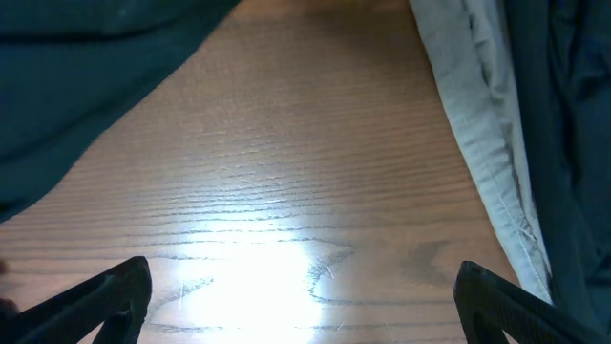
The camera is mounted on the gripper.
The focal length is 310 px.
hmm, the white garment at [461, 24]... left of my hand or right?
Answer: Right
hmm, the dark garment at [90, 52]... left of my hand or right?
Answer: Left
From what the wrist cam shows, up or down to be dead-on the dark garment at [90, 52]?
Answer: Up
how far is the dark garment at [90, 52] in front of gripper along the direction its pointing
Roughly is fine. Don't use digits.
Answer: Sixteen centimetres
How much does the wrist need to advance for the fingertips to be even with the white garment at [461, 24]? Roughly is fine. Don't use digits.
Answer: Seventeen centimetres
